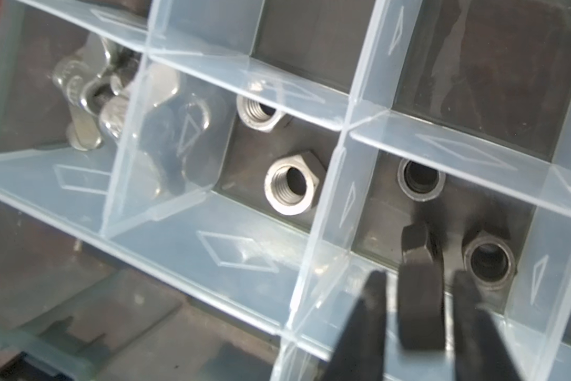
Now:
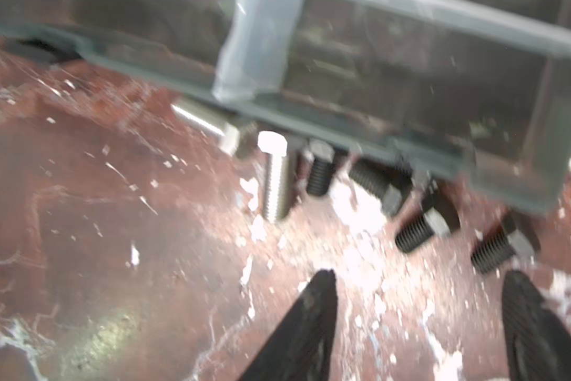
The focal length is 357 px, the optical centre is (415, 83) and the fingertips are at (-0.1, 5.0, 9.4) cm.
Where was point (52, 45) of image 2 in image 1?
[38, 367]
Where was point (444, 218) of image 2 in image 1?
out of view
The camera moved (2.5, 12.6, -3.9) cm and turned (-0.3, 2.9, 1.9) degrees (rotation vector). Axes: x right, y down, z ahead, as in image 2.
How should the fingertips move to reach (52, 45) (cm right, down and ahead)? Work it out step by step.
Match in image 1: (38, 367)
Lens distortion: small
With the camera's turn undone = (38, 367) rotated by (0.3, -2.9, -1.9) degrees = (10, 393)
Parallax in y = 393 - 45 = 348 px
Pixels from centre = 393 - 83 = 310 px
Depth = (focal length * move down - pixels from centre * move ahead) / parallax = (357 * 12.6 - 310 * (-3.9)) / 348 = (4498.2 - (-1209)) / 348 = 5707.2 / 348 = 16.4 cm
Right of the camera = (x - centre x) * depth / focal length = (52 - 415) * 16.4 / 357 = -16.7 cm
Down from the camera = (y - centre y) * depth / focal length = (45 - 83) * 16.4 / 357 = -1.7 cm
Offset = (right, down, depth) - fingertips = (-16.7, -1.7, 16.4) - (-0.1, 5.0, 9.4) = (-16.6, -6.7, 7.0) cm
Would the fingertips close on that exact spot? no
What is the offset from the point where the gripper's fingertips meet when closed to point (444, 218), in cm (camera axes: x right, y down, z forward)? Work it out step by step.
Match in image 1: out of view, so can't triangulate
Depth ≈ 17.7 cm
Right of the camera ≈ 1.4 cm
Down from the camera ≈ 6.3 cm
Offset = (right, down, depth) - fingertips = (1.4, 6.3, 17.7) - (-0.1, 5.0, 9.4) = (1.5, 1.3, 8.3) cm
Would the fingertips close on that exact spot? no
